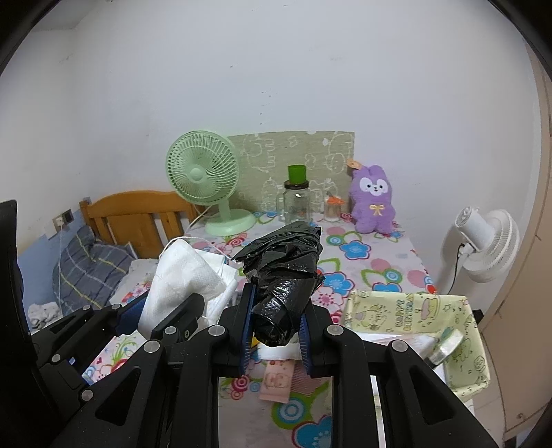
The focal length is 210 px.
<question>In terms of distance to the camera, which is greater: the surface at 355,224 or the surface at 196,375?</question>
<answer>The surface at 355,224.</answer>
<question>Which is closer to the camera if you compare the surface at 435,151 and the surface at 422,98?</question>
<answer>The surface at 422,98.</answer>
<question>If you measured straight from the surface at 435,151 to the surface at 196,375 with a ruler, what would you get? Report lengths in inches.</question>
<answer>33.2 inches.</answer>
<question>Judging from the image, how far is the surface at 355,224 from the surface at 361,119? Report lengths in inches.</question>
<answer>13.7 inches.</answer>
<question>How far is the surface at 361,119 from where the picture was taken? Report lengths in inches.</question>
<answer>22.3 inches.</answer>
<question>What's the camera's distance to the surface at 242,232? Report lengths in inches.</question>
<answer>26.0 inches.</answer>
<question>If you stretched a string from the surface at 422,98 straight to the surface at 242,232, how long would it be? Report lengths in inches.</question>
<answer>30.4 inches.</answer>
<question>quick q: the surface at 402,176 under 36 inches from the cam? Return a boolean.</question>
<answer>True</answer>
